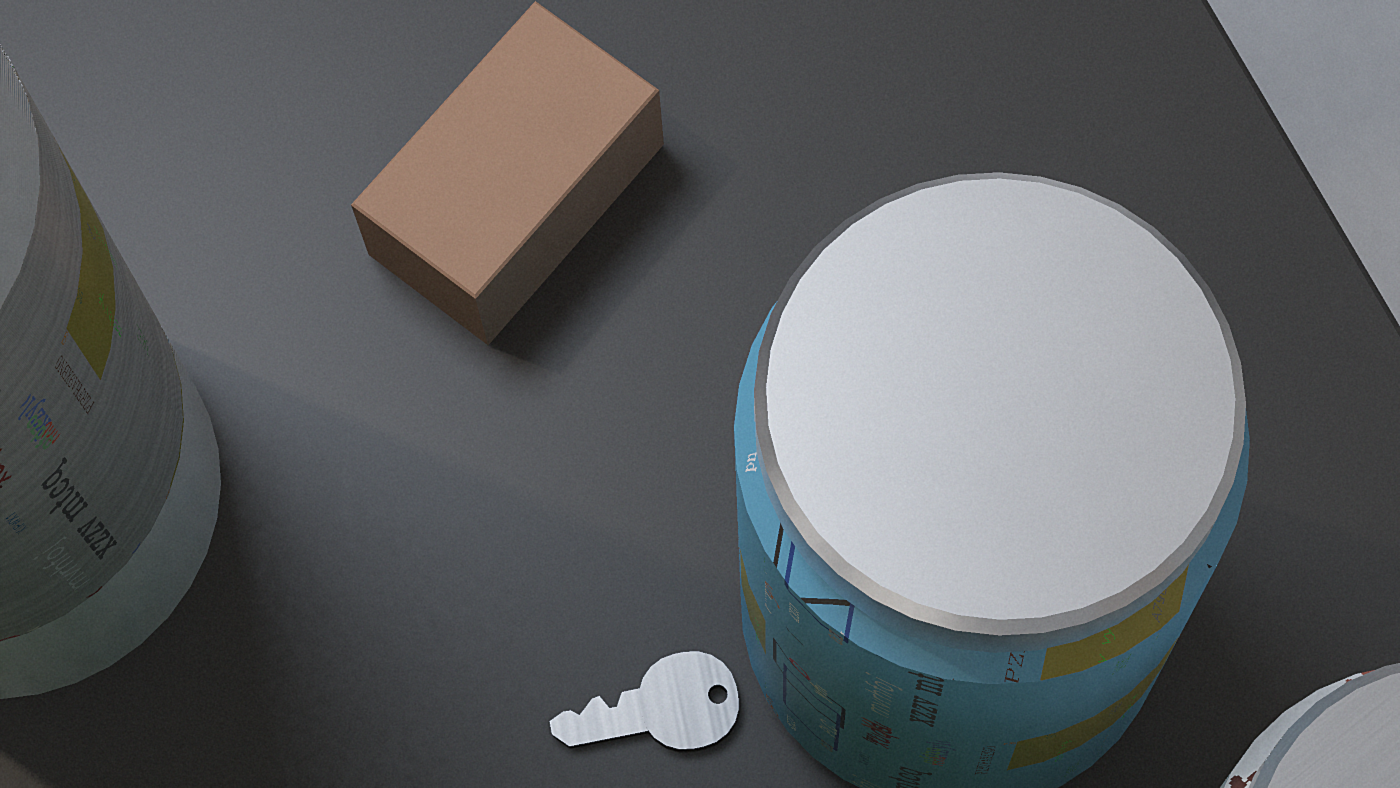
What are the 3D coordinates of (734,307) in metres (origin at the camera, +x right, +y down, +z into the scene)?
(0.007, -0.018, 0.602)

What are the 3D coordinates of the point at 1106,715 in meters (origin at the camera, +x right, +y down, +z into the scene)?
(0.073, 0.058, 0.511)

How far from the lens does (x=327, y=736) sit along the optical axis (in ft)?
1.880

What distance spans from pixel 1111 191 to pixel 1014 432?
0.552 feet

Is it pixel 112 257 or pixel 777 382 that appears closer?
pixel 777 382

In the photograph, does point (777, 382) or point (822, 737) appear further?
point (822, 737)

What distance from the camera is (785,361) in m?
0.457

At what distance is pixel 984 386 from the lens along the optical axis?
1.493ft

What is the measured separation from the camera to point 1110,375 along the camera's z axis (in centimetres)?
45.5

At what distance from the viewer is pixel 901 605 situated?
445mm

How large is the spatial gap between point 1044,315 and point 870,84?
6.68 inches

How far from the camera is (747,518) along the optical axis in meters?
0.474

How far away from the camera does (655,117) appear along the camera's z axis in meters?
0.598

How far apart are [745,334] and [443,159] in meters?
0.074

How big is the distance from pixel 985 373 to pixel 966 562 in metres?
0.032

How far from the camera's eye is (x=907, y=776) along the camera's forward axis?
0.535m

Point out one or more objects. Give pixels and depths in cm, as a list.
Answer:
- jar (981, 481): 45.0 cm

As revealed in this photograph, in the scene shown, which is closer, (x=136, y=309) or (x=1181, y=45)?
(x=136, y=309)
